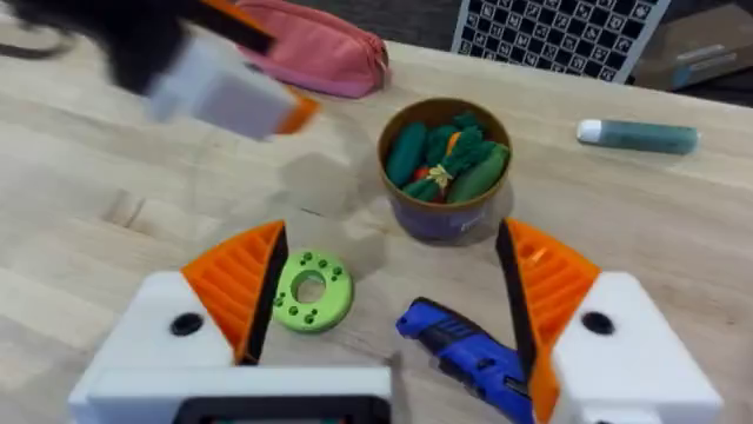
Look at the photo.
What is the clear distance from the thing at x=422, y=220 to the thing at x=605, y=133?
13 centimeters
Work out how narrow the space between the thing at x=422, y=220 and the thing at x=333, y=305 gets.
7 centimeters
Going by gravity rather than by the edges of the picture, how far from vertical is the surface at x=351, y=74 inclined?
14 degrees
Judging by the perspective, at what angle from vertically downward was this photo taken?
30 degrees
